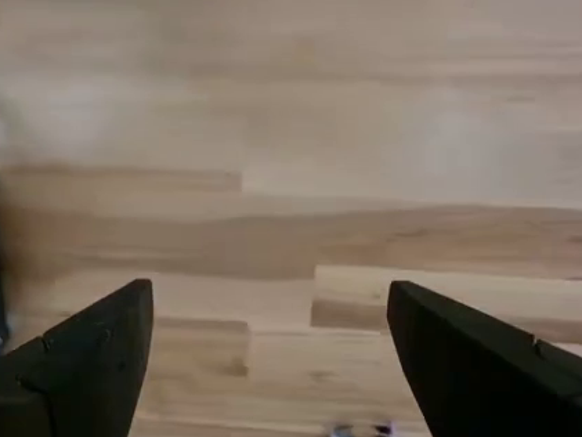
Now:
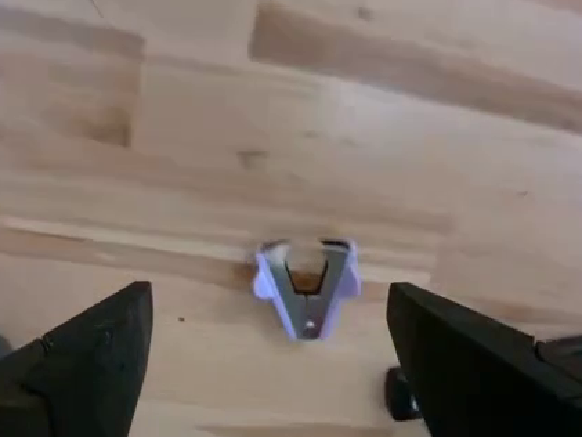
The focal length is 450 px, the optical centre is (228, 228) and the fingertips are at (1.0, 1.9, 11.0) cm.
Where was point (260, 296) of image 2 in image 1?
out of view
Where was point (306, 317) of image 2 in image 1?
out of view
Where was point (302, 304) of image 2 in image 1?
out of view
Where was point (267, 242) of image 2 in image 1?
[338, 424]
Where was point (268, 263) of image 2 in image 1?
out of view
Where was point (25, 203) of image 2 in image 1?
[189, 410]
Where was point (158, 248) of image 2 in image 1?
[268, 428]
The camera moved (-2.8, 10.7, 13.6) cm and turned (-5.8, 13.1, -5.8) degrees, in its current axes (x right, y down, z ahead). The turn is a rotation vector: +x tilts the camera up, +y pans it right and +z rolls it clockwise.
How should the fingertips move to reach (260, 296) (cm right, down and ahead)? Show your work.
Match in image 1: out of view, so can't triangulate
Estimated depth ≈ 22.1 cm
Right of the camera = (x - centre x) × depth / focal length = (260 - 228) × 22.1 / 450 = 1.6 cm
Down from the camera = (y - centre y) × depth / focal length = (296 - 228) × 22.1 / 450 = 3.3 cm
Offset = (right, down, depth) - fingertips = (1.6, 3.3, 22.1) - (1.0, 1.9, 11.0) = (0.6, 1.4, 11.1) cm
Would the fingertips close on that exact spot? no
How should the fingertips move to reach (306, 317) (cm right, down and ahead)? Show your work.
Match in image 1: out of view, so can't triangulate
Estimated depth ≈ 23.0 cm
Right of the camera = (x - centre x) × depth / focal length = (306 - 228) × 23.0 / 450 = 4.0 cm
Down from the camera = (y - centre y) × depth / focal length = (317 - 228) × 23.0 / 450 = 4.5 cm
Offset = (right, down, depth) - fingertips = (4.0, 4.5, 23.0) - (1.0, 1.9, 11.0) = (3.0, 2.6, 12.0) cm
Would the fingertips close on that exact spot? no
